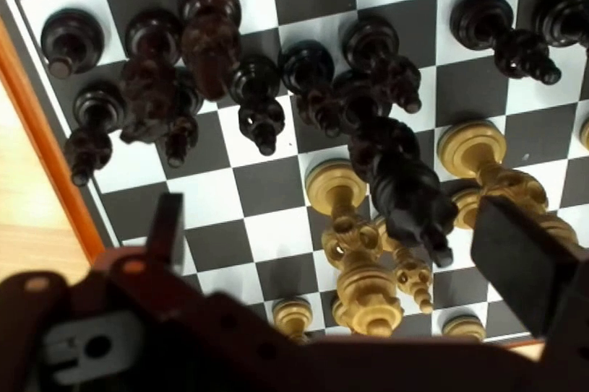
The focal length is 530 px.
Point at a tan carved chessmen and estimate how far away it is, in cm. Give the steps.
Pixel: (366, 283)
Opposite edges: (326, 256), (381, 243)
Span in the image = √((381 − 326)² + (256 − 243)²) = 57 px
True span ≈ 2.8 cm
Depth = focal length × true span / span in the image = 530 × 2.8 / 57 = 26.0 cm
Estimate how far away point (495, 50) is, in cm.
23.2
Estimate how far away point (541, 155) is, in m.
0.314
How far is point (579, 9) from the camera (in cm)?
25.2
